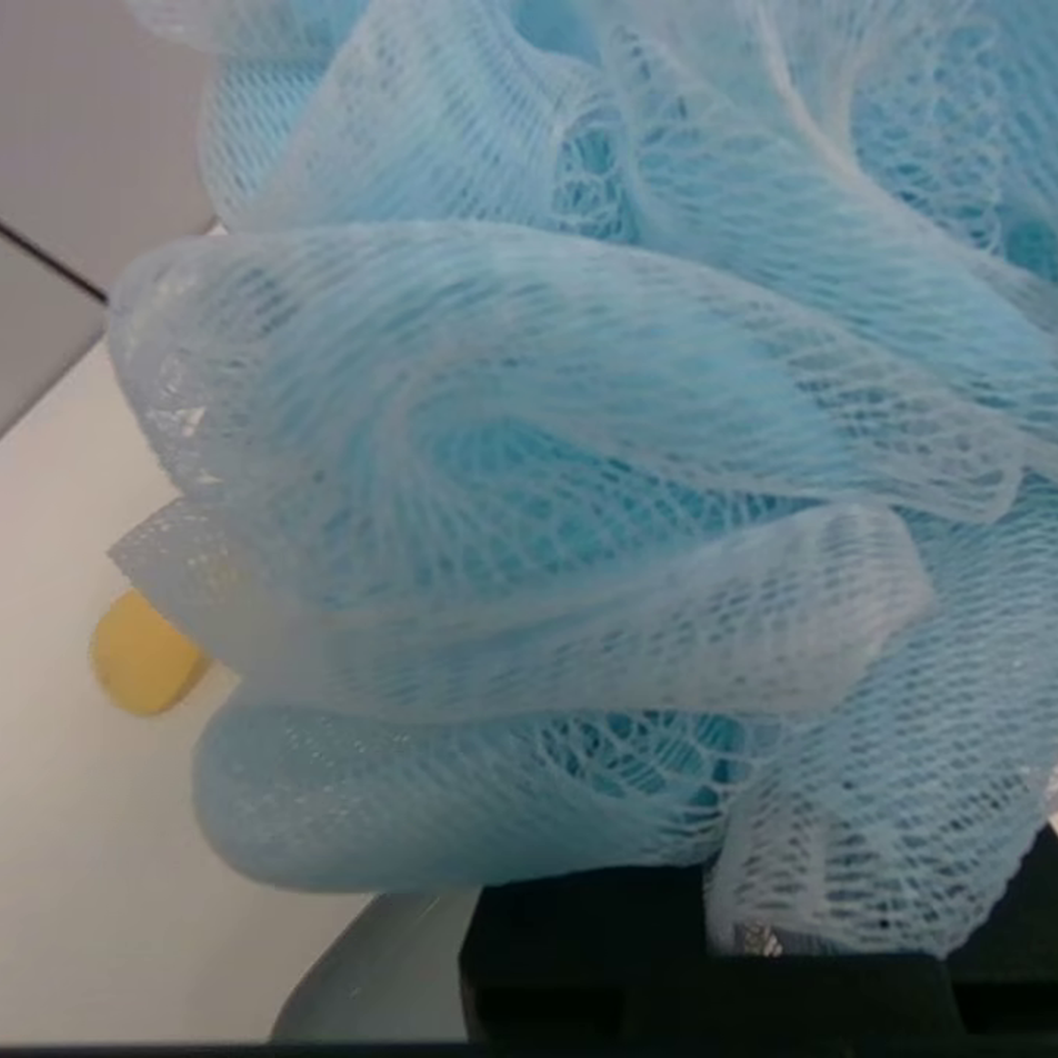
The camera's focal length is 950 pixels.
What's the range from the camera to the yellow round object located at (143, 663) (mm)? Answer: 330 mm
